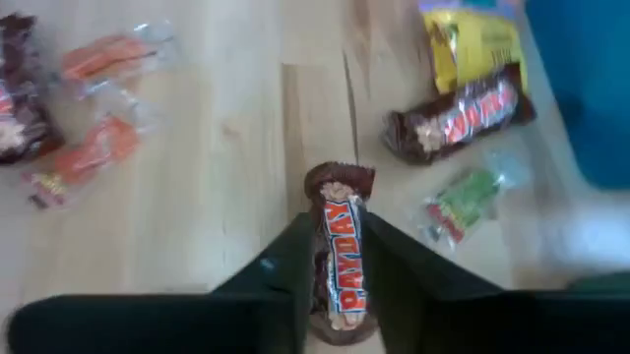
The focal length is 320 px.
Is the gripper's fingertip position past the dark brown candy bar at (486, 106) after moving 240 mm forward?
Yes

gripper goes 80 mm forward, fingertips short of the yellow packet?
Yes

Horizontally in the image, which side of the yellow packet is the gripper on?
left

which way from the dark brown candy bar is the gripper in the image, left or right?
left

